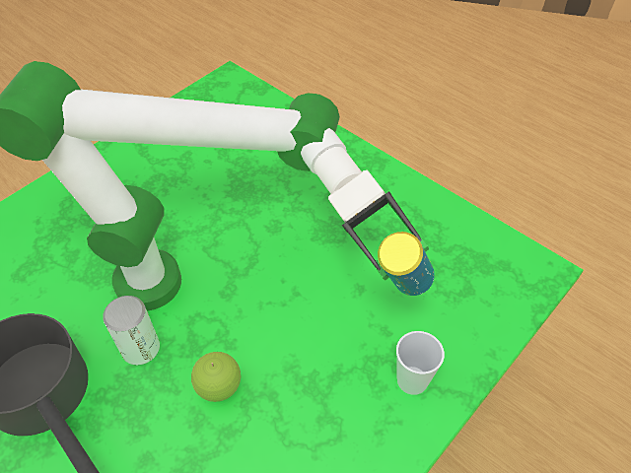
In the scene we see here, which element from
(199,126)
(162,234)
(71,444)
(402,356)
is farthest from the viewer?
(162,234)

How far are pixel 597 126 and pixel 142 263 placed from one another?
7.558 ft

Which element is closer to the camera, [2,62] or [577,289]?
[577,289]

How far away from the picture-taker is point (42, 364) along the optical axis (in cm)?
104.7

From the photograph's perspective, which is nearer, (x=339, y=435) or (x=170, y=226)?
(x=339, y=435)

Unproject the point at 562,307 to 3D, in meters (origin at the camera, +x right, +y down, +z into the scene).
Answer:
(0.848, 0.245, 2.118)

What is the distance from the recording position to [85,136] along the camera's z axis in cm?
86.8

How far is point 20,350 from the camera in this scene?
1.060 meters

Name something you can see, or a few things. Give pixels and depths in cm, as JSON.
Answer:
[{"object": "can", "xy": [131, 329], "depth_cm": 96.0}]

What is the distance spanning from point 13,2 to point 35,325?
2941 millimetres

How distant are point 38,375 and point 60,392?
0.118m

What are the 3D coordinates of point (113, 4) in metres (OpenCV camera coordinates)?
(-1.082, -1.246, 3.313)

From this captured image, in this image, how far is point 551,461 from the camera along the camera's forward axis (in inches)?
70.63

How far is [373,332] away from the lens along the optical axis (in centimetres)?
108.6

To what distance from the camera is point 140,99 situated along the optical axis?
899 mm

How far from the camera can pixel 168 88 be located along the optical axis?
112.94 inches

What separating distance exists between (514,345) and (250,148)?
1.848 feet

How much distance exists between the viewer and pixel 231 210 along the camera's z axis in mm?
1265
